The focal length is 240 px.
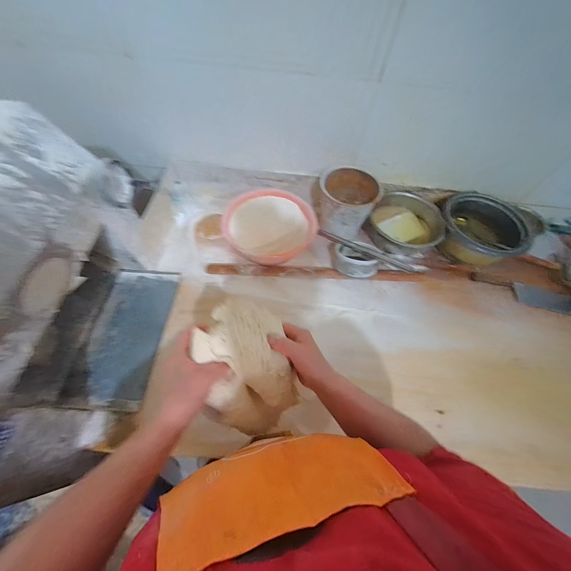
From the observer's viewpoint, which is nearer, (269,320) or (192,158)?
(269,320)

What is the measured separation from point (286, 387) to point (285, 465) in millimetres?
119

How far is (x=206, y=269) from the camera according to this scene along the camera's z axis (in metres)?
0.719

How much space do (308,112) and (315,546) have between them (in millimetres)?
865

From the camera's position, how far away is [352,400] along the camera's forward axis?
0.365 metres

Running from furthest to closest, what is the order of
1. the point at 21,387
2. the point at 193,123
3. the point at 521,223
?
the point at 193,123, the point at 521,223, the point at 21,387

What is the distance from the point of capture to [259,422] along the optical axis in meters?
0.385

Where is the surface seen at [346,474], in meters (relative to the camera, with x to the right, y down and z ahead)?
(0.064, 0.201, 0.256)

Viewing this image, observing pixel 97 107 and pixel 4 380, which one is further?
pixel 97 107

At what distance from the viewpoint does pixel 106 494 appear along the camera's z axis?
0.248 m

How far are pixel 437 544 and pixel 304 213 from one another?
691 mm

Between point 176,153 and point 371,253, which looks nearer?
point 371,253

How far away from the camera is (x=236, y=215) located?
0.742 metres

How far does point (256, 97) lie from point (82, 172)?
50.6cm

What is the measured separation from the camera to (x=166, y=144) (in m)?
0.735

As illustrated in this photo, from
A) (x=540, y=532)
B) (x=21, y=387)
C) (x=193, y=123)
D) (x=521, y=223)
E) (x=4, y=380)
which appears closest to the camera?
(x=540, y=532)

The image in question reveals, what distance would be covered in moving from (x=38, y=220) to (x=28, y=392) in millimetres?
338

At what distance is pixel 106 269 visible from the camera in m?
0.656

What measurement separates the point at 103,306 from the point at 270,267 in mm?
461

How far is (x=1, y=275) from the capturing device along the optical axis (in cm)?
34.9

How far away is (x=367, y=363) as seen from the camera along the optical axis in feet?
2.054

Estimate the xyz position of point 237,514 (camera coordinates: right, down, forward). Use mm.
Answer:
(-43, 206, 216)

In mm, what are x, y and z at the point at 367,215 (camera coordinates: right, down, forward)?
(237, -203, 695)
